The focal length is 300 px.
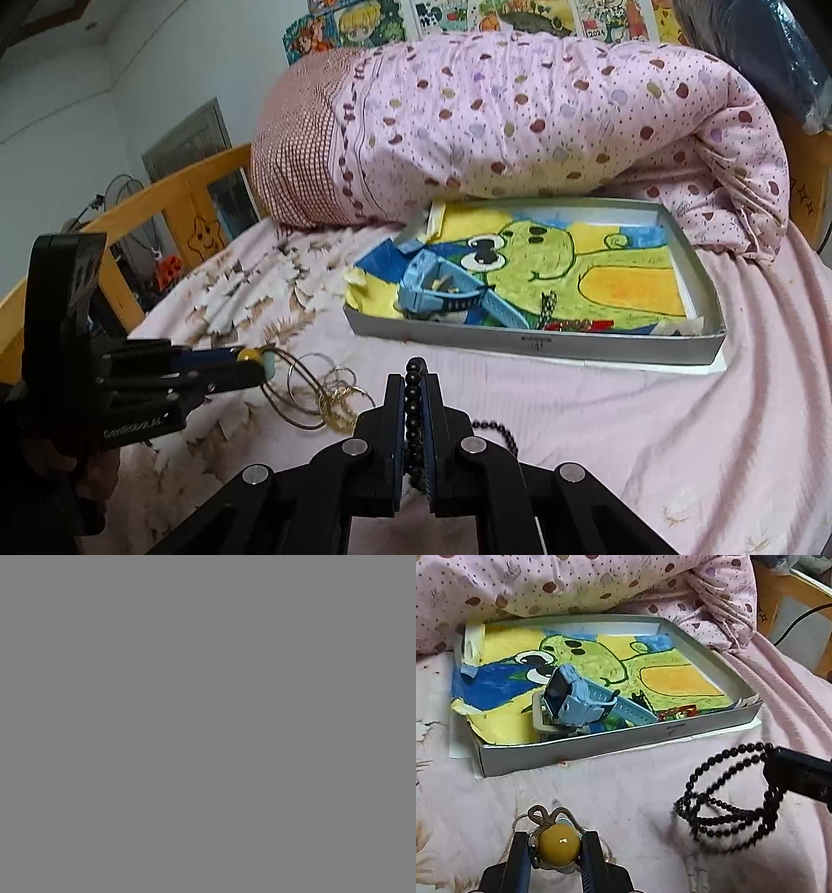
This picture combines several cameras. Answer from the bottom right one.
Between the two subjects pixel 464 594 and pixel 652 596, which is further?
pixel 652 596

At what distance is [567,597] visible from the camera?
0.385 m

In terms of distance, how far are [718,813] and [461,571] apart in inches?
14.21

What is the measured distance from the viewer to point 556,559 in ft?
1.124

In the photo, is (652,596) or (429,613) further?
(652,596)

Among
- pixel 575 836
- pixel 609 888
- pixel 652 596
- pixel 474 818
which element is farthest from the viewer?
pixel 652 596

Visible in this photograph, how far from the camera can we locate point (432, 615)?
294 millimetres

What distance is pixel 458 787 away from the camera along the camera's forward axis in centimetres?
20.3

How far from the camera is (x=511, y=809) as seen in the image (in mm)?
201

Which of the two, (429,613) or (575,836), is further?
(429,613)

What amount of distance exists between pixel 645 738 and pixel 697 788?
0.222 ft

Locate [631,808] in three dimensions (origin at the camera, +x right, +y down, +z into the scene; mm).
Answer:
(7, 65, 232)

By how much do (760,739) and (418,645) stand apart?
1.494ft

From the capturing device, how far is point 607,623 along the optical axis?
1.555 feet

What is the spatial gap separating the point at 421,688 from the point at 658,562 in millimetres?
368

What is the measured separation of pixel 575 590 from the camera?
379mm

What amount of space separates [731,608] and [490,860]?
55.8cm

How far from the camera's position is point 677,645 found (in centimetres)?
50.1

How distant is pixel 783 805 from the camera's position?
0.913ft

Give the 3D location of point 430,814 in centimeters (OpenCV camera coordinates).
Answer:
(-13.7, 6.3, 17.7)

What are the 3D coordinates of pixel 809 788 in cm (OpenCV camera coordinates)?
(10.3, 2.9, 13.8)

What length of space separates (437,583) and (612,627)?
28.0 centimetres

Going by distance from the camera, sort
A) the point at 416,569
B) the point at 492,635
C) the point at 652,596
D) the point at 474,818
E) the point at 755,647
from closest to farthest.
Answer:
the point at 474,818
the point at 416,569
the point at 492,635
the point at 652,596
the point at 755,647
